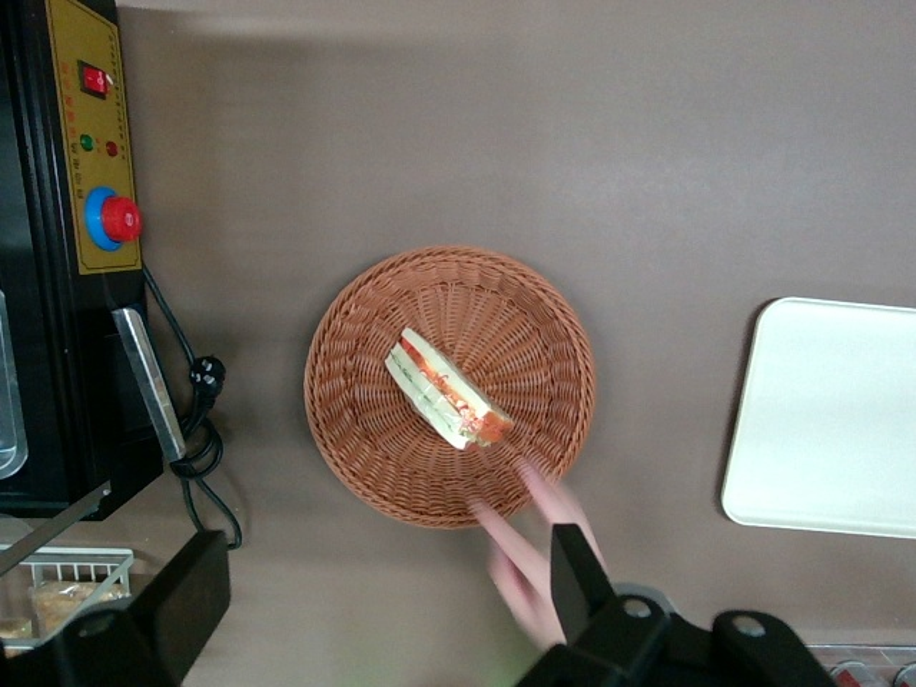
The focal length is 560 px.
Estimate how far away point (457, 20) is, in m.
0.54
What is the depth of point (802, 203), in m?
0.58
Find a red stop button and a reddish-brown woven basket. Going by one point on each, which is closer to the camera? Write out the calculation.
Red stop button: pixel (122, 225), depth ≈ 52.5 cm
Reddish-brown woven basket: pixel (484, 308), depth ≈ 58.4 cm
Compare the depths: 52.5 < 58.4
Closer to the camera: red stop button
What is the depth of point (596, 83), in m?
0.55
